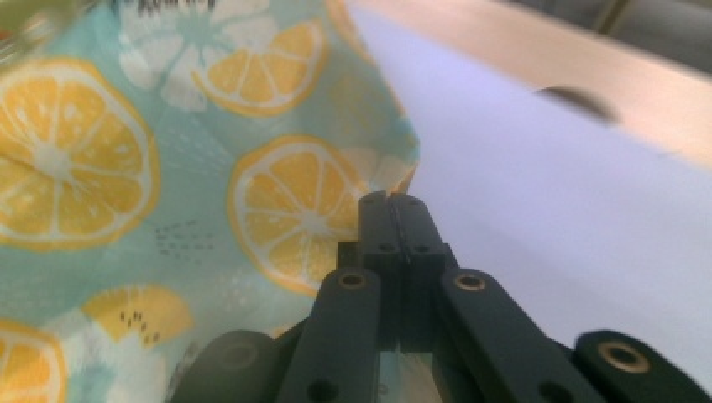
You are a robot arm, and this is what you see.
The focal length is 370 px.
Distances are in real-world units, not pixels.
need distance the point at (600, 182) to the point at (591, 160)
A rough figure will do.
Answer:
That's roughly 13 mm.
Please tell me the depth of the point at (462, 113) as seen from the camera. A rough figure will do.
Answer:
193 mm from the camera.
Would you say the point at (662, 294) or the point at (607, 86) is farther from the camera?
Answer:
The point at (607, 86) is the more distant one.
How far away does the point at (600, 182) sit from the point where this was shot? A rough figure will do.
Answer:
167 mm from the camera.
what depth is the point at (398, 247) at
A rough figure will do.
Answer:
It's about 84 mm away.
